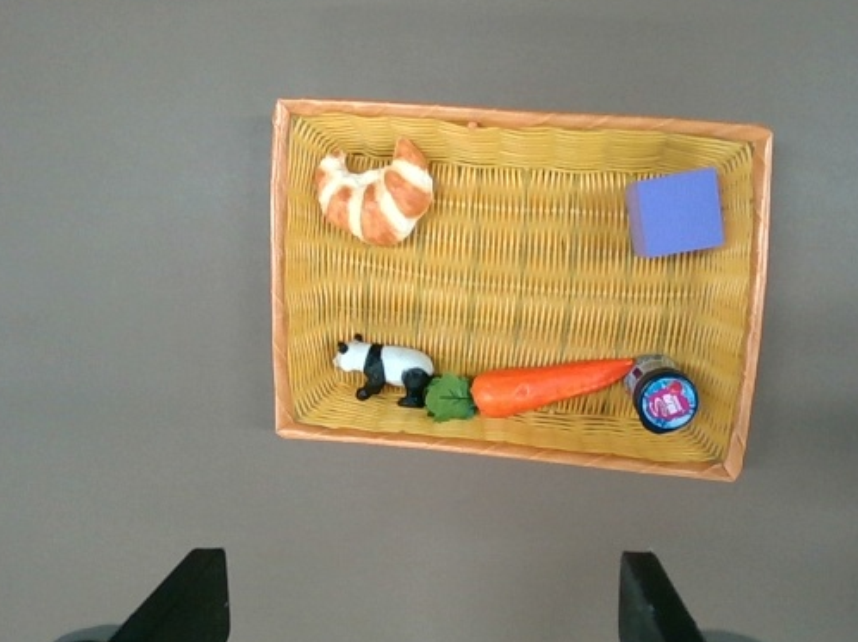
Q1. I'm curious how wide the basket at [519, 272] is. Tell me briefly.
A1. About 27.7 centimeters, judging by the image.

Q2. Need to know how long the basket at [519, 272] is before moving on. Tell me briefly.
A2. Estimated 39.8 centimeters.

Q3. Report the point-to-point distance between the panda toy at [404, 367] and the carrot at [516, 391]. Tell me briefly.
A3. approx 10.0 centimeters

